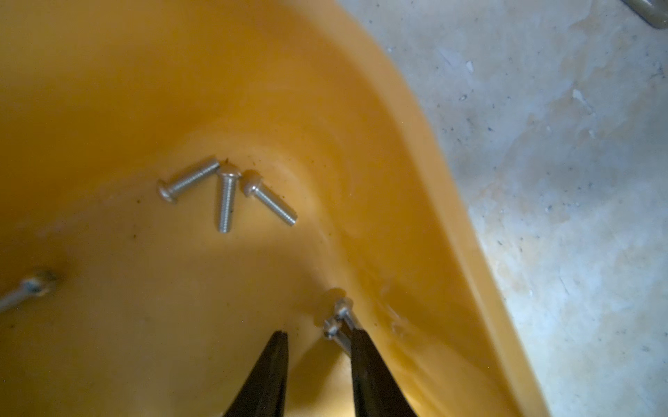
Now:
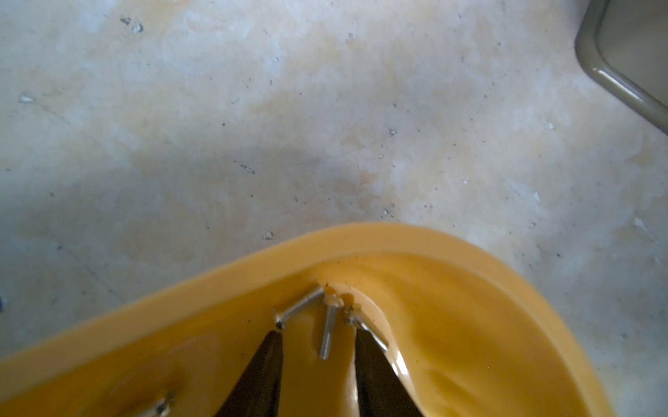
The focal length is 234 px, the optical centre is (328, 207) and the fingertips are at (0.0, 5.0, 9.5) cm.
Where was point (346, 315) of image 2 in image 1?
[243, 186]
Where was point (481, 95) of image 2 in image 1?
out of view
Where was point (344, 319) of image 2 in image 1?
[244, 191]
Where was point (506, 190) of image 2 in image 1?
[436, 59]
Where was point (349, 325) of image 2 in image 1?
[249, 197]
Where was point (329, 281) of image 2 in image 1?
[230, 156]
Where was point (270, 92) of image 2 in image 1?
out of view
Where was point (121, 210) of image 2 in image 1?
out of view
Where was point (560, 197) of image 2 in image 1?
[496, 67]
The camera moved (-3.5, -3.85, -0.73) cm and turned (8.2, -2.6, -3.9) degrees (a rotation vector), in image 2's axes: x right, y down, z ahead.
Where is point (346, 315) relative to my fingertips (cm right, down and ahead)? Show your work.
Same point in image 1: (243, 186)
Lens distortion: small, but non-square pixels can throw off triangulation
Depth by eye ≈ 9.9 cm
Right of the camera ≈ 0.8 cm
Down from the camera ≈ 4.3 cm
From the fingertips = (right, down, depth) - fingertips = (0.8, 4.3, 9.9) - (0.0, 5.0, 9.5) = (0.8, -0.7, 0.4) cm
Is that point where the fingertips would close? maybe
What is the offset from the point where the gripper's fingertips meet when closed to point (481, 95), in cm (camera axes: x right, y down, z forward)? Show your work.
Same point in image 1: out of view, so can't triangulate
Depth by eye ≈ 13.5 cm
Right of the camera ≈ 8.9 cm
Down from the camera ≈ -6.1 cm
From the fingertips = (right, down, depth) - fingertips = (8.9, -6.1, 13.5) - (0.0, 5.0, 9.5) = (8.9, -11.1, 4.0) cm
Is that point where the fingertips would close? no
